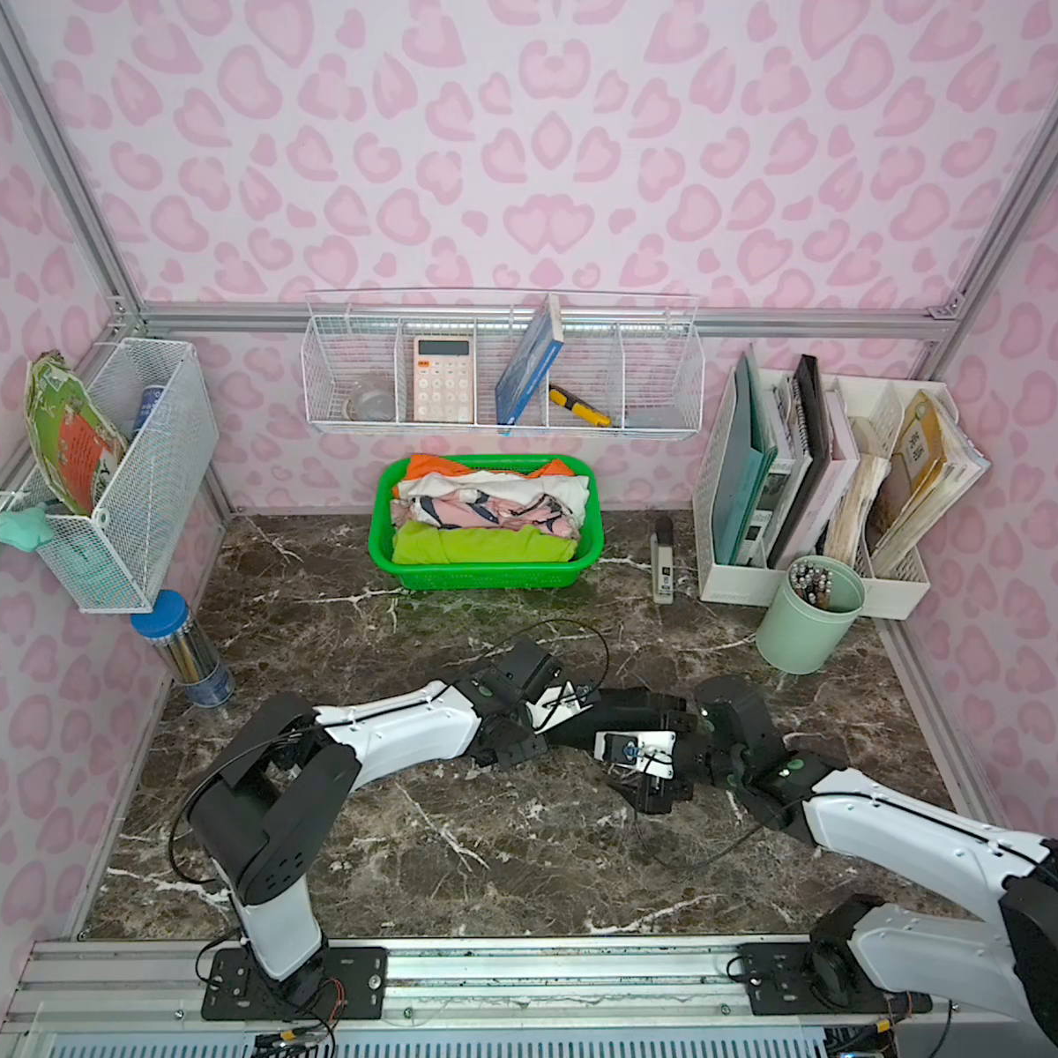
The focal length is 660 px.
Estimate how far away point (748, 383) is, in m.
0.96
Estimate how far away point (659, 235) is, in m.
0.91
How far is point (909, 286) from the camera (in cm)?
95.5
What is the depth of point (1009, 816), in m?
0.91
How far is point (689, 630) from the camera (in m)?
1.06
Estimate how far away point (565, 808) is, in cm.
88.0
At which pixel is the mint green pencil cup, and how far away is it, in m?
(796, 636), 0.951 m
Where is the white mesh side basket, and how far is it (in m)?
(115, 557), 0.745 m
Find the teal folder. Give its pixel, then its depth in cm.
(748, 465), 88.6 cm
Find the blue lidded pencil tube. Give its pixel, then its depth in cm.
(184, 649), 87.6 cm
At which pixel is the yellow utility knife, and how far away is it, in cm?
(560, 397), 99.9 cm
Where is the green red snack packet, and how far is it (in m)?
(78, 446), 0.777 m
